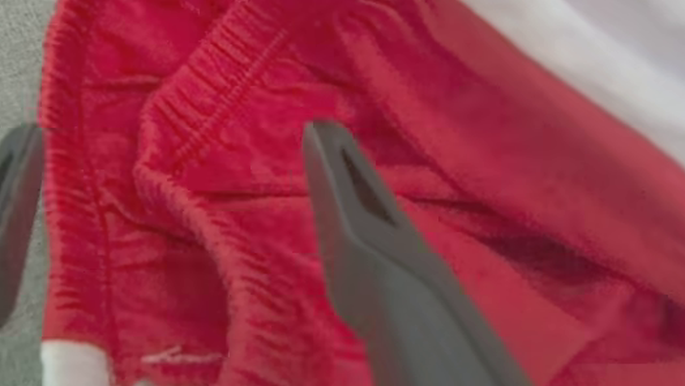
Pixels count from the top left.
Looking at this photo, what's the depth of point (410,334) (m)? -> 0.075 metres
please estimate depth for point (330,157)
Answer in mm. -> 98 millimetres
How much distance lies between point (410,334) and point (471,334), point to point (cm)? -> 0.6 centimetres
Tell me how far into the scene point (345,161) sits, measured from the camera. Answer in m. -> 0.097 metres
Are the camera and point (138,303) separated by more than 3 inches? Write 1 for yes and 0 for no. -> 1
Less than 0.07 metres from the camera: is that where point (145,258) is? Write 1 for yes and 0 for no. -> 0
